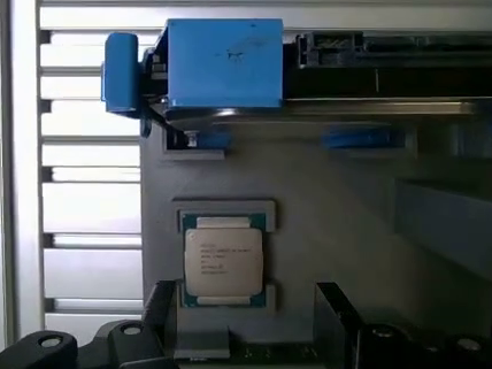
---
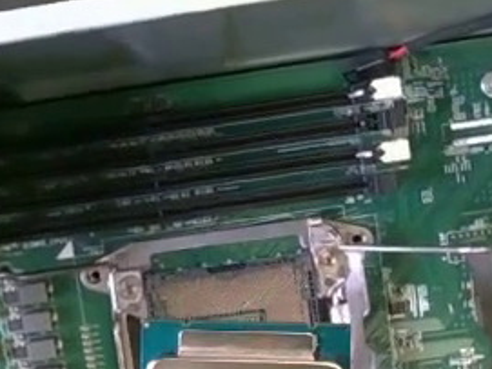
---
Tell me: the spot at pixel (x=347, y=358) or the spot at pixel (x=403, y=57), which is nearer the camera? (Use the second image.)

the spot at pixel (x=347, y=358)

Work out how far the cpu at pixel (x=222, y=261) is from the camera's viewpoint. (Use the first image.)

approx. 24.4 cm

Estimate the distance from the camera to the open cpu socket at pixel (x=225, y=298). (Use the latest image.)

approx. 24.9 cm

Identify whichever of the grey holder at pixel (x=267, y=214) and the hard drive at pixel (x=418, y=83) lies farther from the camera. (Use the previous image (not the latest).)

the grey holder

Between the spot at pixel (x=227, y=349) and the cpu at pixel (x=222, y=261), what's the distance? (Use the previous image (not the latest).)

approx. 4.7 cm

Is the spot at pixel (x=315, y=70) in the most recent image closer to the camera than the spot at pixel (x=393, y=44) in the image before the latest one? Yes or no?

no

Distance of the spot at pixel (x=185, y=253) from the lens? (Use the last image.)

approx. 25.3 cm

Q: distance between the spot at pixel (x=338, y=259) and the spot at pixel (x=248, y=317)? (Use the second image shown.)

approx. 3.7 cm

